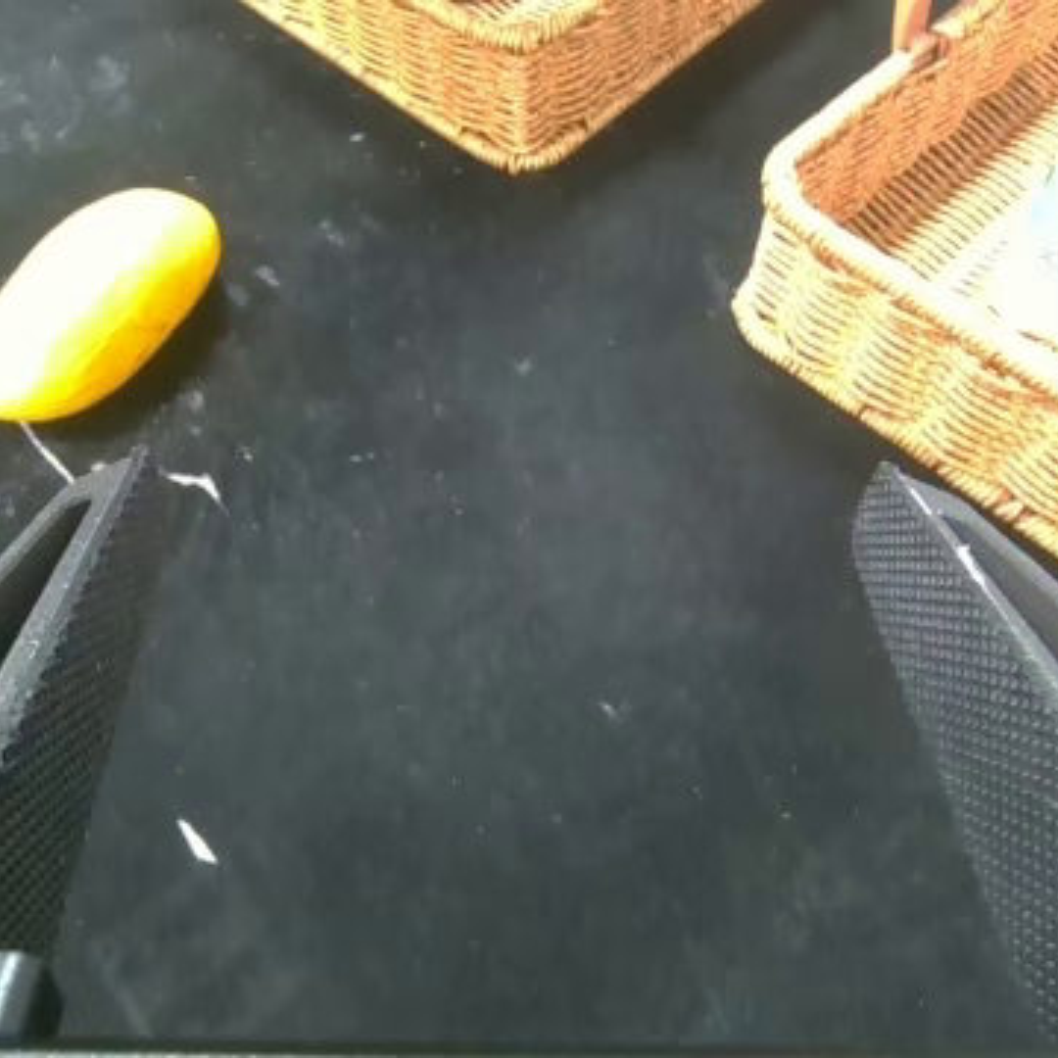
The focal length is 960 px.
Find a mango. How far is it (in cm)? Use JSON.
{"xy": [86, 301], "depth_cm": 36.0}
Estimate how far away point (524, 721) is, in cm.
30.8
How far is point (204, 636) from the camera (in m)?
0.336
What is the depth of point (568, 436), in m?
0.356
